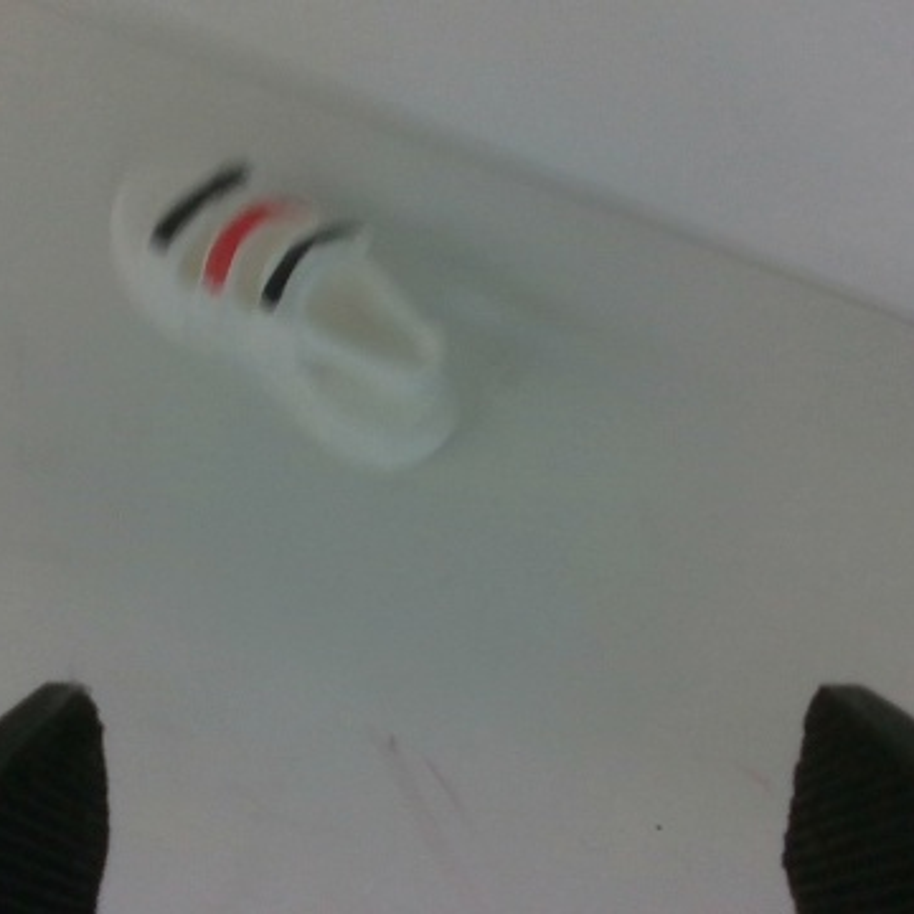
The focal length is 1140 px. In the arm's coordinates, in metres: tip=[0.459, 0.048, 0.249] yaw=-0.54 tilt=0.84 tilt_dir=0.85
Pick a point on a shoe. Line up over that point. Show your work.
Shoe: at (293, 303)
Where the gripper would land: below the picture
Error right in the picture ≈ -0.004 m
Error up in the picture ≈ 0.168 m
Picture right, in the arm's axes = (cos(yaw), sin(yaw)) = (cos(-0.54), sin(-0.54)) = (0.858, -0.514)
Picture up, in the arm's axes = (-sin(yaw), cos(yaw)) = (0.514, 0.858)
Move = error right × picture right + error up × picture up = -0.004 × (0.858, -0.514) + 0.168 × (0.514, 0.858) = (0.083, 0.146) m
Goal = tip + move = (0.459, 0.048) + (0.083, 0.146) = (0.542, 0.194) m
Length of the move = √(0.083² + 0.146²) = 0.168 m
Lined up to begin with (within 0.02 m)? 0.168 ≥ 0.02, so no
